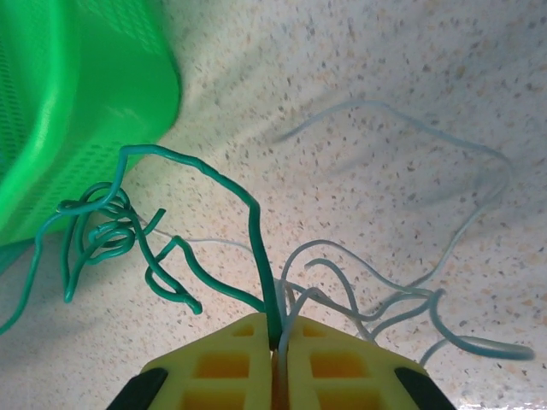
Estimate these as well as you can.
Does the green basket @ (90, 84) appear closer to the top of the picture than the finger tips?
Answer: yes
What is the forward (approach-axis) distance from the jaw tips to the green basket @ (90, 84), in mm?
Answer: 104mm
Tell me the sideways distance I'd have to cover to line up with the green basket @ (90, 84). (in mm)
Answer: 92mm left
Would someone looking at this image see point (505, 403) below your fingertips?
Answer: yes
